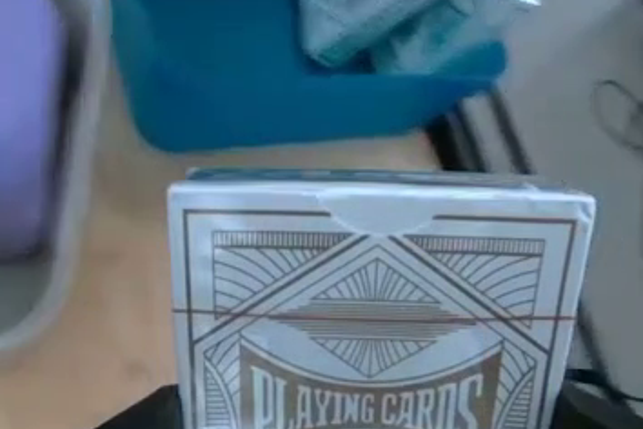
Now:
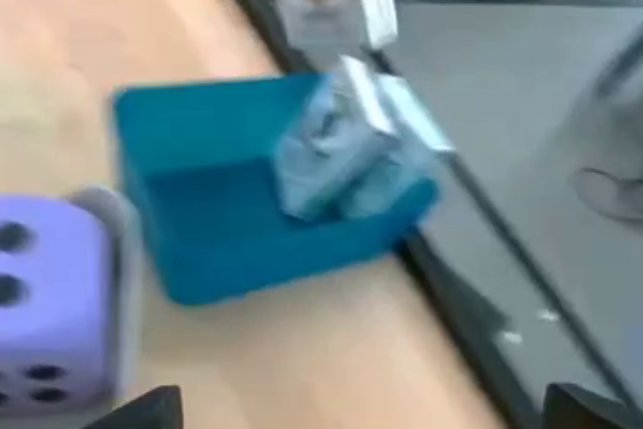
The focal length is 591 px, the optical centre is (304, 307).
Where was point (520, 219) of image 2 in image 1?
[526, 121]
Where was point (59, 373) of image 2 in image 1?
out of view
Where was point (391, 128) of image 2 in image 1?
out of view
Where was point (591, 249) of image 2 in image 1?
[588, 168]
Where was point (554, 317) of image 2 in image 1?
hidden
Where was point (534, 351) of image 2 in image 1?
hidden
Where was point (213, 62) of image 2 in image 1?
out of view
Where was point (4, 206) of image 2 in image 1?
out of view
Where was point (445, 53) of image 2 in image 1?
out of view
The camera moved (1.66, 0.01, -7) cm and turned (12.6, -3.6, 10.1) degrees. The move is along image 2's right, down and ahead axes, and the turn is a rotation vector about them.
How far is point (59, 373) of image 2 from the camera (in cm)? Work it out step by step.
In image 1: out of view, so can't triangulate
Depth ≈ 25.9 cm
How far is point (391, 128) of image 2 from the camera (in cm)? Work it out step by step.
In image 1: out of view, so can't triangulate
Depth ≈ 36.9 cm
